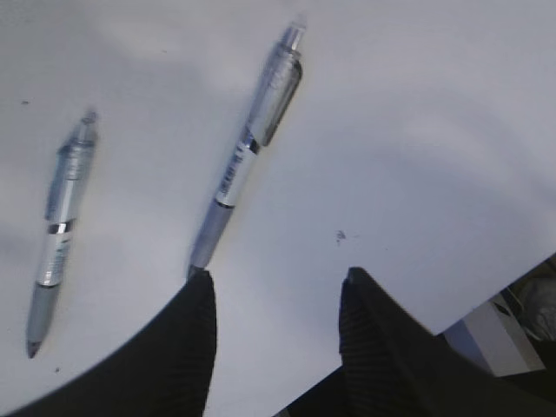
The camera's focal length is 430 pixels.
| fingertip advance needed to reach the pen at <248, 156> | 10.0 centimeters |
| the pen at <248, 156> L-R distance from jaws | left by 1.2 centimeters |
